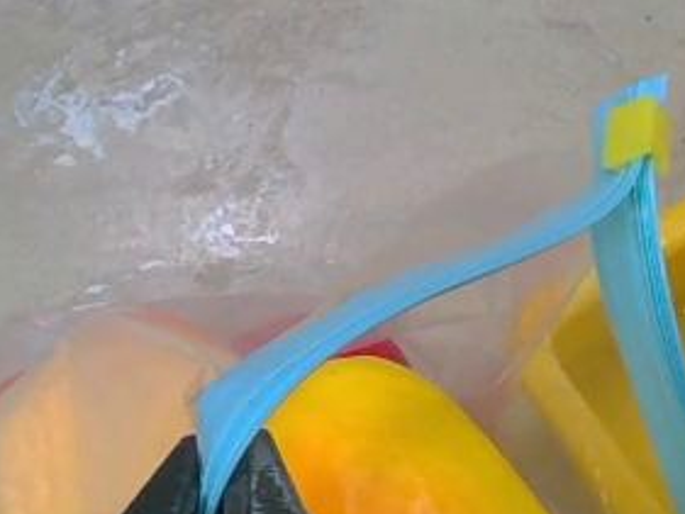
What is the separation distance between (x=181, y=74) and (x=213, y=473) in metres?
0.300

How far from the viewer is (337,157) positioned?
0.388m

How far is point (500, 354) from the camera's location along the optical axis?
0.359m

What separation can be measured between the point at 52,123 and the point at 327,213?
11.4cm

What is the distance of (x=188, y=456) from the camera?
0.416ft

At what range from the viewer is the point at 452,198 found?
0.380 m

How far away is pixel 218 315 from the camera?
14.67 inches

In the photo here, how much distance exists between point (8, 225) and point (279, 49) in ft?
0.401

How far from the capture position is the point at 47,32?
0.411m

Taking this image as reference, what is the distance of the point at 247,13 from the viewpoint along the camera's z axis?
40.7 centimetres

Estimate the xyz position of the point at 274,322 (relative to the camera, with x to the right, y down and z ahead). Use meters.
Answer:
(-0.025, 0.023, 0.370)

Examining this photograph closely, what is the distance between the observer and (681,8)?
395 millimetres

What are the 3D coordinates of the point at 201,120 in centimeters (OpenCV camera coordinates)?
(-5.4, -5.2, 39.6)

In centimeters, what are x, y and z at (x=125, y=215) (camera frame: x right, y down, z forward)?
(-8.1, -1.5, 38.7)

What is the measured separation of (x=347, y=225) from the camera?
38.0cm

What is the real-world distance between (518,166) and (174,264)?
0.424ft
